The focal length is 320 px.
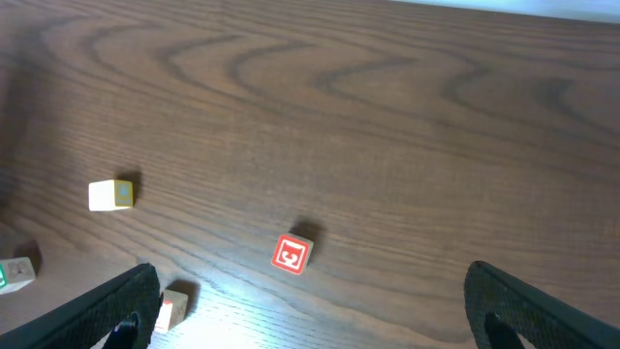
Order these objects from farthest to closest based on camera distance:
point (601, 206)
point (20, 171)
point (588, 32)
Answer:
point (20, 171) > point (588, 32) > point (601, 206)

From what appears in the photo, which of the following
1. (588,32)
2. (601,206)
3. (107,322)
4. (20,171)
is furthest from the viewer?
(20,171)

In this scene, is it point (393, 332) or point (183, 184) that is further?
point (183, 184)

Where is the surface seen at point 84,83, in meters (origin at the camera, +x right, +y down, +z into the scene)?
(-0.280, -0.112, 0.391)

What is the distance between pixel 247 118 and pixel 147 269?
27.6cm

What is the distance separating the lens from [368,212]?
12.57 inches

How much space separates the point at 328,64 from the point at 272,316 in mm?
274

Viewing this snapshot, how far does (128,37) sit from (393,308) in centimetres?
44.0

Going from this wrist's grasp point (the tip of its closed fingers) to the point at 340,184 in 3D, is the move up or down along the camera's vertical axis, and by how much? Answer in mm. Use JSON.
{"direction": "up", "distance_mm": 23}

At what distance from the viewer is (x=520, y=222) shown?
297 mm

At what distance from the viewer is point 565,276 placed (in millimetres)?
285

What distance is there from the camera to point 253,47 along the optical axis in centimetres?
36.3

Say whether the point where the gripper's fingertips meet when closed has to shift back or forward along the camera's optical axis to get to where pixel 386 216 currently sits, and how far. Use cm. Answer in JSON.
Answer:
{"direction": "forward", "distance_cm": 22.1}

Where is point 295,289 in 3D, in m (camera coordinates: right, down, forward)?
(-0.011, 0.118, 0.319)

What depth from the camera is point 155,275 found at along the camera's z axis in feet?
0.319

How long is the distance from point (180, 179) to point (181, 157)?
26 millimetres

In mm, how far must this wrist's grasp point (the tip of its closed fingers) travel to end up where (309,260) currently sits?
233

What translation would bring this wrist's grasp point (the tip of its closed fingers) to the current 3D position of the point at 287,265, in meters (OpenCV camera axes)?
(-0.018, 0.051, 0.199)

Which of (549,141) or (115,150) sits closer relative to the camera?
(549,141)

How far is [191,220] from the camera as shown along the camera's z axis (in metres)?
0.347

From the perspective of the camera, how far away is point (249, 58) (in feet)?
1.188

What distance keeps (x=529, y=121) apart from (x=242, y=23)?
12.88 inches

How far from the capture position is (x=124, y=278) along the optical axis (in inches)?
3.30

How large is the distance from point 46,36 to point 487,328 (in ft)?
1.820

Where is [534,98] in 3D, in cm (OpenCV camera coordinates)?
(22.7, -7.4, 31.1)

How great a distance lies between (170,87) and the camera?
37.3 cm

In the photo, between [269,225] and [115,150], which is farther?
[115,150]
